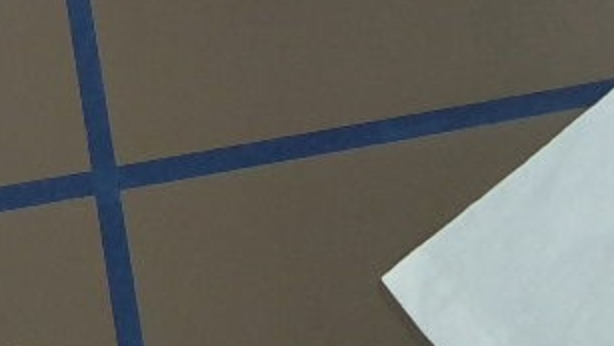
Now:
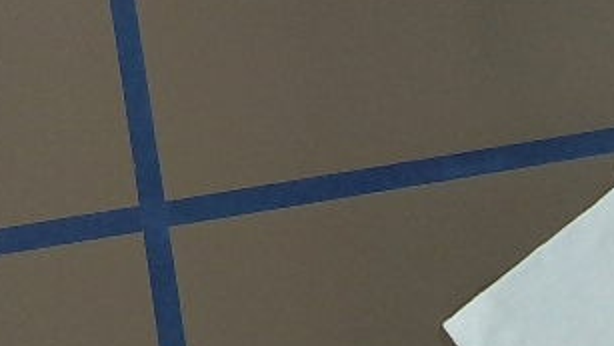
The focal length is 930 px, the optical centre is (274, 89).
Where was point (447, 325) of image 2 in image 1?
[385, 278]
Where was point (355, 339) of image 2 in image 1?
[298, 293]
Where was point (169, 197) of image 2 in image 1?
[120, 162]
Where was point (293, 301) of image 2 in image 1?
[239, 258]
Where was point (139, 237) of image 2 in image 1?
[90, 200]
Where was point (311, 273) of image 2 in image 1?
[256, 231]
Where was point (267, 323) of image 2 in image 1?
[214, 279]
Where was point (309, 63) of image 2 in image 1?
[252, 34]
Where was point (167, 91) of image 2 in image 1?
[117, 62]
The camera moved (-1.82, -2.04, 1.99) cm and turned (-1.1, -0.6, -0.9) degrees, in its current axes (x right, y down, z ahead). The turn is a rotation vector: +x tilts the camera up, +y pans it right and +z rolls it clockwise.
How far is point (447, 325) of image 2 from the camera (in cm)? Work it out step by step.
In image 1: (385, 278)
Lens distortion: small
Corrected for the turn = (385, 278) rotated by (1.1, 0.6, 0.9) degrees = (392, 261)
Parallax in y = 261 − 325 = -64 px
Pixels from centre = 261 − 89 = 172 px
Depth = (focal length × move down − pixels from centre × move ahead) ÷ parallax = (930 × (-2.04) − 172 × 1.99) ÷ (-64) = (-1897.2 − 342.28) ÷ (-64) = -2239.48 ÷ (-64) = 35.0 cm
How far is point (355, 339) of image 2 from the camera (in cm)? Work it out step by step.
In image 1: (298, 293)
Lens distortion: small
Corrected for the turn = (298, 293) rotated by (1.1, 0.6, 0.9) degrees = (305, 275)
Parallax in y = 275 − 339 = -64 px
Pixels from centre = 275 − 89 = 186 px
Depth = (focal length × move down − pixels from centre × move ahead) ÷ parallax = (930 × (-2.04) − 186 × 1.99) ÷ (-64) = (-1897.2 − 370.14) ÷ (-64) = -2267.34 ÷ (-64) = 35.4 cm
